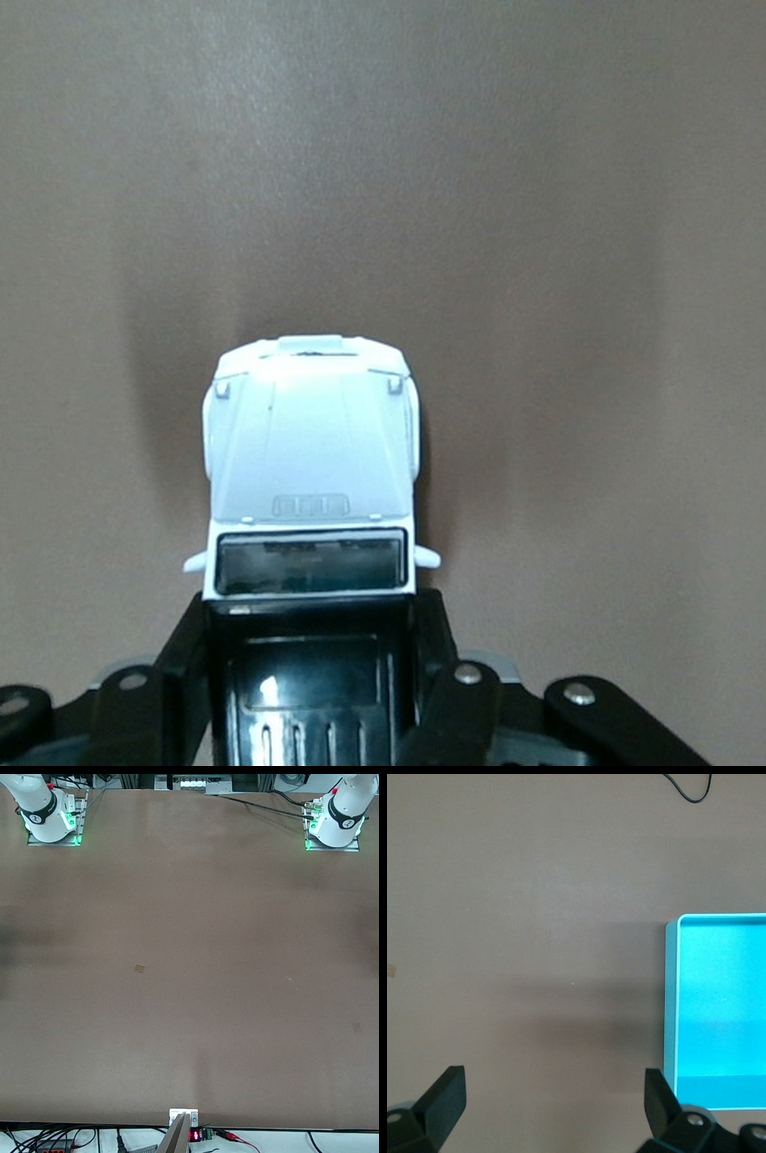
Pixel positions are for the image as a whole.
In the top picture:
the jeep @ (311,454) z-depth (inches)	5.7
the jeep @ (311,454) distance from the spot at (90,148) (inches)	3.9
distance from camera to the spot at (548,439) (inches)	6.7
distance the spot at (41,123) to the spot at (264,222) (inches)	2.5
sensor-to-spot at (41,123) distance (inches)	6.1
depth to the spot at (509,609) (inches)	6.8
Euclidean the spot at (548,439)–the spot at (401,310) (inches)	2.1
